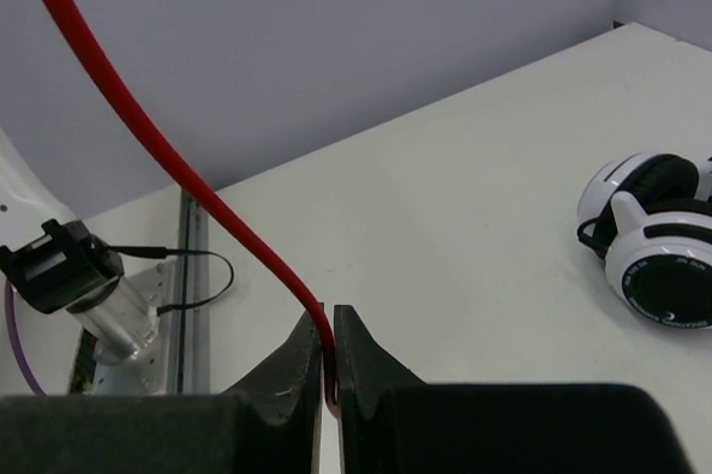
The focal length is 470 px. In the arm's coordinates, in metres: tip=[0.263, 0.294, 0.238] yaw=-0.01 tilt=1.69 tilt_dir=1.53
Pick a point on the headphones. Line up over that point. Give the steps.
Headphones: at (645, 210)
Spot straight below the gripper: below the picture
Offset right in the picture ≈ 0.190 m
Offset up in the picture ≈ 0.172 m
Picture right, in the arm's axes = (cos(yaw), sin(yaw)) = (cos(-0.01), sin(-0.01)) = (1.000, -0.010)
Picture up, in the arm's axes = (-sin(yaw), cos(yaw)) = (0.010, 1.000)
Move = offset right · picture right + offset up · picture up = 0.190 · (1.000, -0.010) + 0.172 · (0.010, 1.000) = (0.192, 0.170) m
Target = tip + move = (0.263, 0.294) + (0.192, 0.170) = (0.455, 0.464) m
Distance to move = √(0.192² + 0.170²) = 0.256 m
Lined up before the move (within 0.02 m)? 0.256 ≥ 0.02, so no
